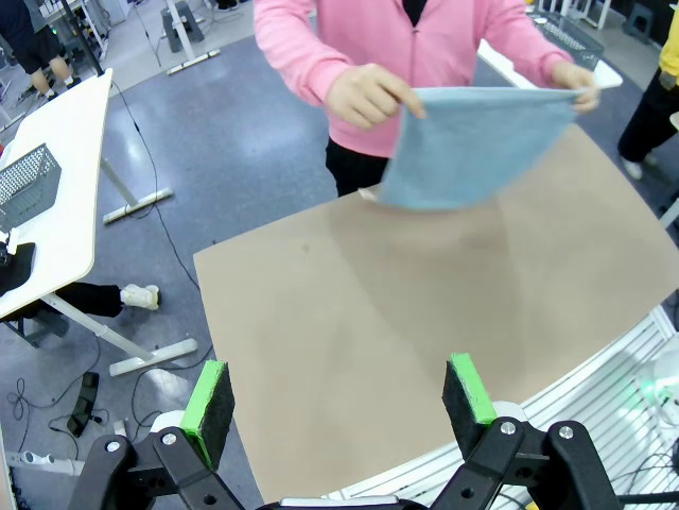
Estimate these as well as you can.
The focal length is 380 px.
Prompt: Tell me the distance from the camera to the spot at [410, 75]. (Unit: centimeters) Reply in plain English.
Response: It's roughly 74.6 cm from the lens.

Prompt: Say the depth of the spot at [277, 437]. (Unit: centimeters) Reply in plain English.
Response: It's about 66.6 cm away.

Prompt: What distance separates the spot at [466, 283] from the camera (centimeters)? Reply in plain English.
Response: It's about 78.8 cm away.

